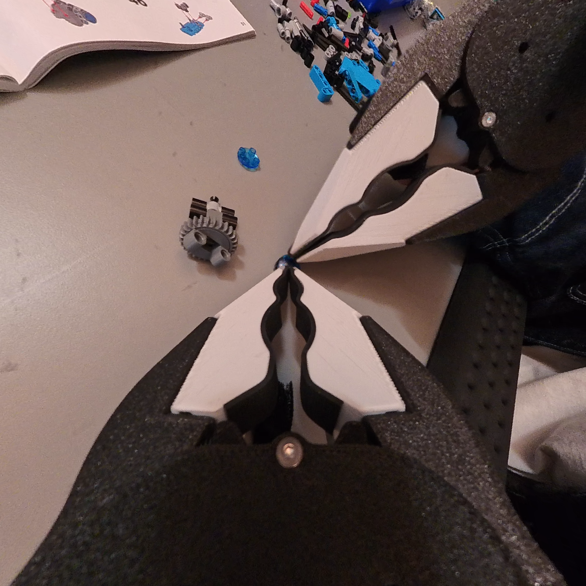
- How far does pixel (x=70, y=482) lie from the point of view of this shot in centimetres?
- 9 centimetres
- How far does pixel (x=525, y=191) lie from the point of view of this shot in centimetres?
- 12 centimetres
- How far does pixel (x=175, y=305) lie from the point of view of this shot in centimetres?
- 13 centimetres
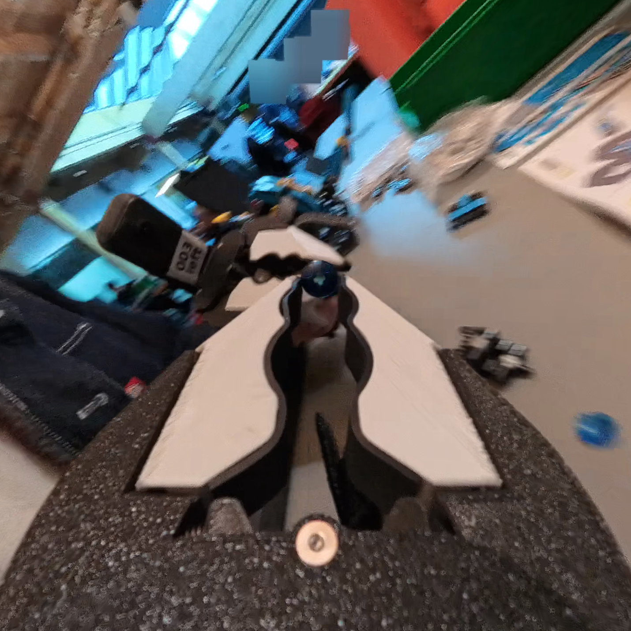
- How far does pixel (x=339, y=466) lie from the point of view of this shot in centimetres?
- 27 centimetres
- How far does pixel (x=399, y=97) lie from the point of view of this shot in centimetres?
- 63 centimetres
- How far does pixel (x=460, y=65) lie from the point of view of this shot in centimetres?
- 44 centimetres
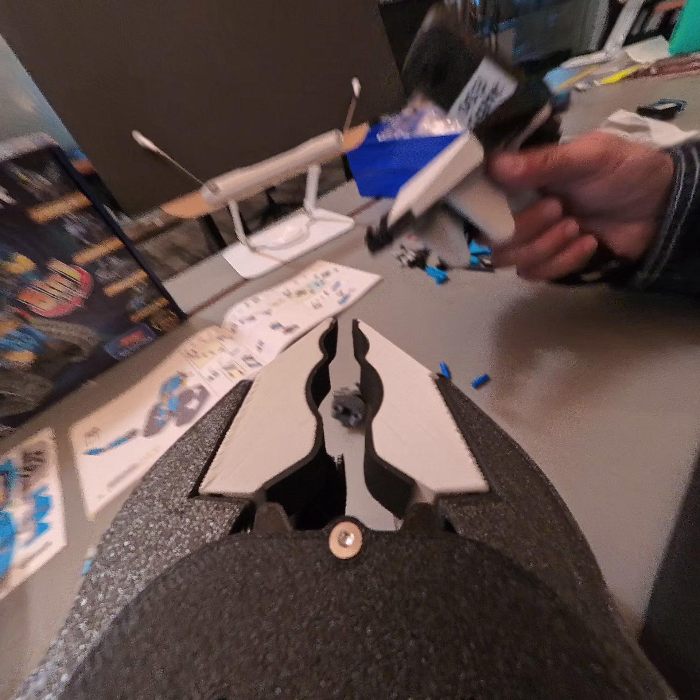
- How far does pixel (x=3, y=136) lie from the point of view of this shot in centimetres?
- 249 centimetres
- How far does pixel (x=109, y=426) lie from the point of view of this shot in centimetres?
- 30 centimetres
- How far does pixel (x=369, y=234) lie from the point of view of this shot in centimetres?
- 15 centimetres
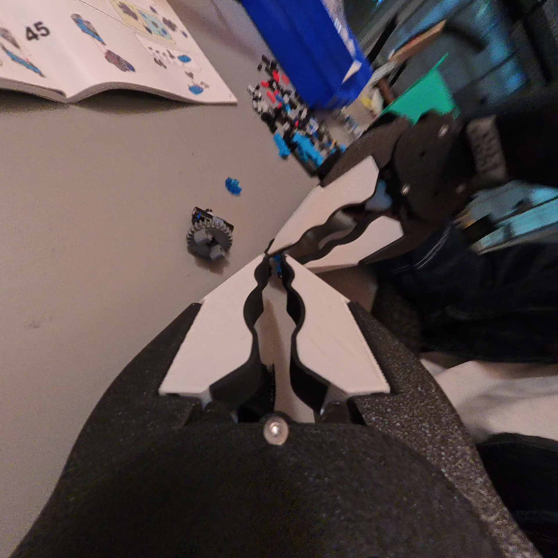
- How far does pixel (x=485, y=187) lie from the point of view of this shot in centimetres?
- 16 centimetres
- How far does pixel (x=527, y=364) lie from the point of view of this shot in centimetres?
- 28 centimetres
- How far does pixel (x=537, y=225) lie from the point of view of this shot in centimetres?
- 492 centimetres
